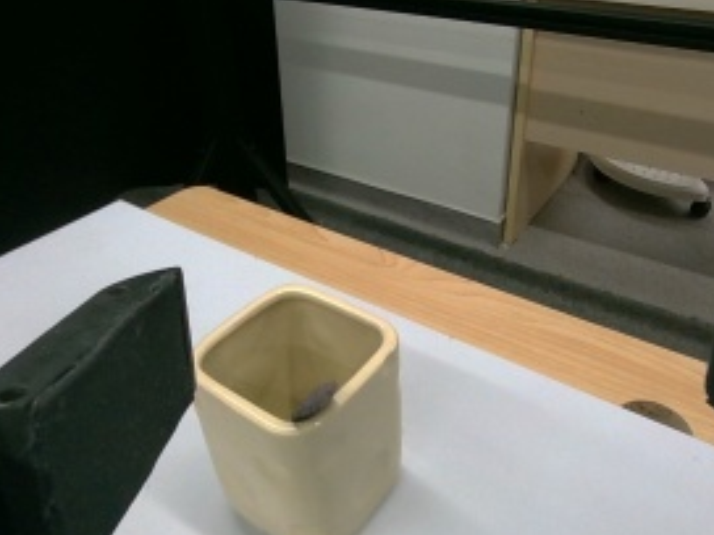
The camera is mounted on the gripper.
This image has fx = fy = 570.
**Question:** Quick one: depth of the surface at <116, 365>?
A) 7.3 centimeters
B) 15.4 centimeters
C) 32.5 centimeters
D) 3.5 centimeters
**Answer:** A) 7.3 centimeters

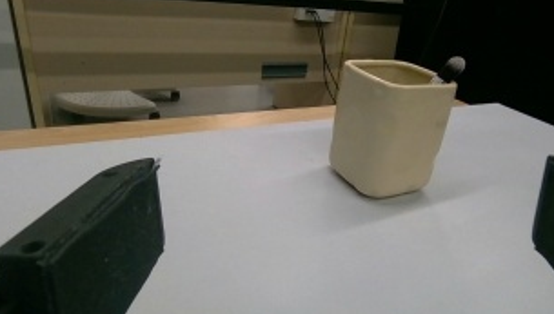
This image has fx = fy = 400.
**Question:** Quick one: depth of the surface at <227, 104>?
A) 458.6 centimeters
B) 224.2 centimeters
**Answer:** B) 224.2 centimeters

